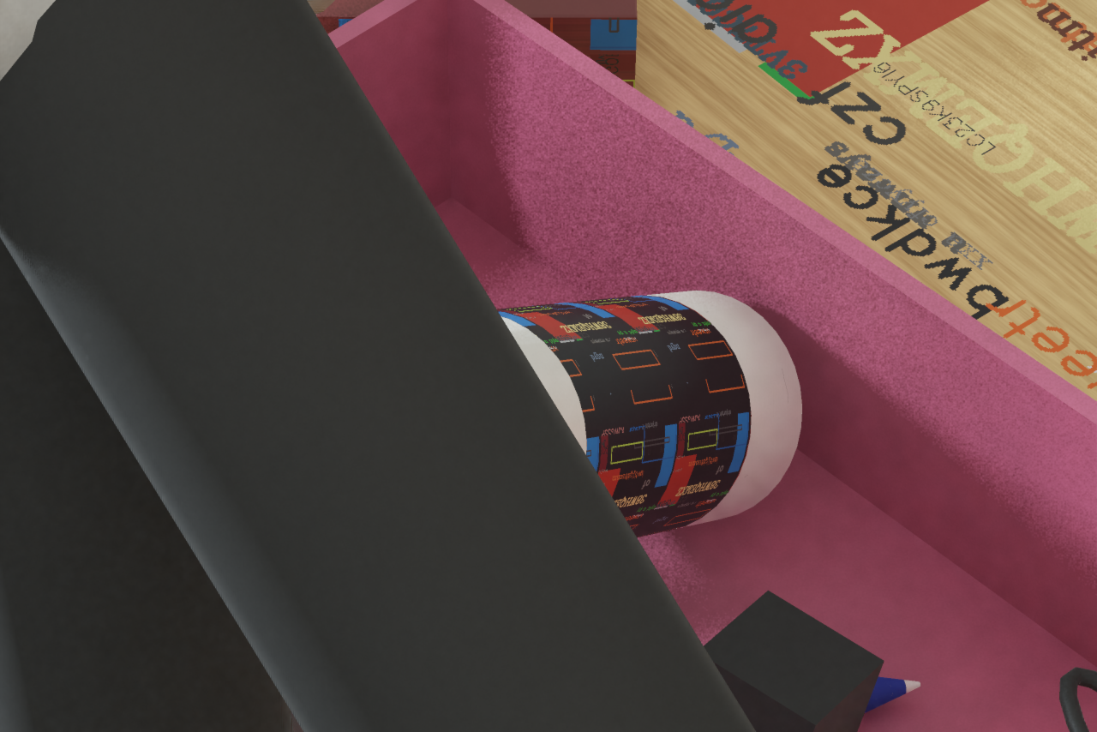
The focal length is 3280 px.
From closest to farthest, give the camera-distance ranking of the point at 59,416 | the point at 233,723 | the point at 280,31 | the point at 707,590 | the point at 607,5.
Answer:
the point at 280,31 < the point at 59,416 < the point at 233,723 < the point at 707,590 < the point at 607,5

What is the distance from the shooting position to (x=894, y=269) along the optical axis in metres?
1.19

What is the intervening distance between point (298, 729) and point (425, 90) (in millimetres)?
317

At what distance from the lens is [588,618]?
0.49 meters

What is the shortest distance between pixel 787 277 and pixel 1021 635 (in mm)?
160

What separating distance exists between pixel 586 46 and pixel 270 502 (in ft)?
2.98

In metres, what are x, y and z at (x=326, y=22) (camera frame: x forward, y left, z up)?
(1.372, 0.093, 0.144)

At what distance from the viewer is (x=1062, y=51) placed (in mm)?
1460

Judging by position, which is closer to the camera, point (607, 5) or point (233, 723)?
point (233, 723)

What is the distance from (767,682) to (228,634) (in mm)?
522

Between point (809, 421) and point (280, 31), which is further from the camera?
point (809, 421)

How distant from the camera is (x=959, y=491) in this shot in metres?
1.22

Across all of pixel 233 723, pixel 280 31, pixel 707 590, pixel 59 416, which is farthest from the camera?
pixel 707 590

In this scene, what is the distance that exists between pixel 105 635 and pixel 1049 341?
31.14 inches

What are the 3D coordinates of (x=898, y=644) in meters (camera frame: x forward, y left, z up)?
(1.220, -0.130, -0.104)

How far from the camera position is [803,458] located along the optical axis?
4.215ft

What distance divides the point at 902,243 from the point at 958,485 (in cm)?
18.2

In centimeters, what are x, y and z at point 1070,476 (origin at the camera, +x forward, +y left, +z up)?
(116.5, -18.5, -3.9)

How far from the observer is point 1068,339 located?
1.33m

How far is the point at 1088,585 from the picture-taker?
1190 mm

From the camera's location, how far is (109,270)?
49.2 centimetres

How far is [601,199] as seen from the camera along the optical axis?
1.30 metres
